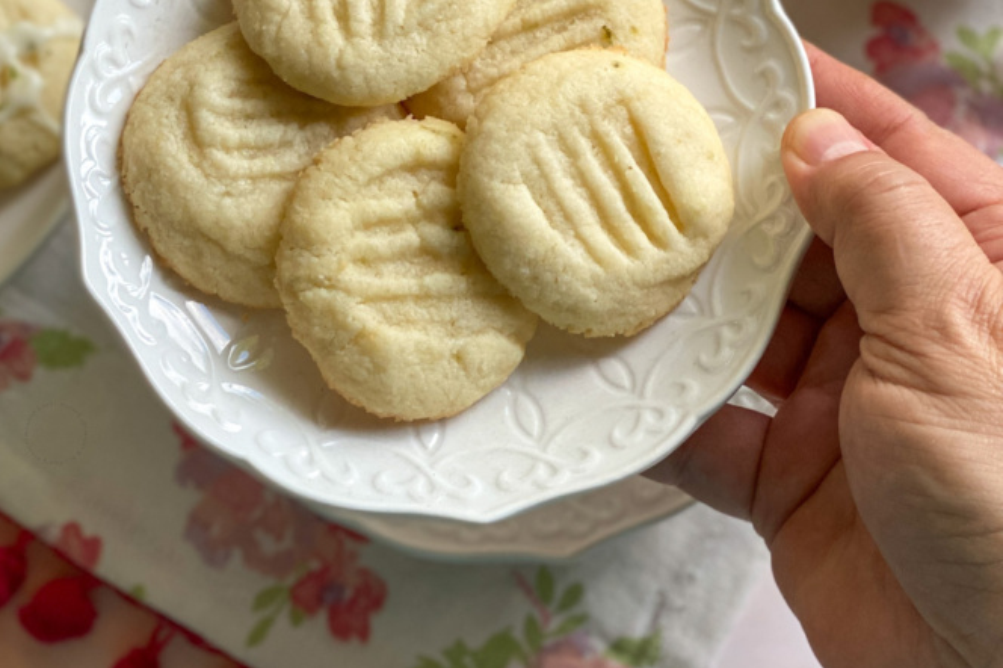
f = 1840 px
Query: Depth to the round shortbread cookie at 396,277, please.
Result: 36.0 cm
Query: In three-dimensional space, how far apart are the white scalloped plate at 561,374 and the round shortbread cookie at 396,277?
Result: 3.8 cm
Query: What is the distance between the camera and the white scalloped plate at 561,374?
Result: 36.4 cm
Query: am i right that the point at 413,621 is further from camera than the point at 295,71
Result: Yes
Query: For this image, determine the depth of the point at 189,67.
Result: 36.7 cm
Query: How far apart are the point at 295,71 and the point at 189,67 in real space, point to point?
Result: 2.3 cm
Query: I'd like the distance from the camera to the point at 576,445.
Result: 35.5 cm
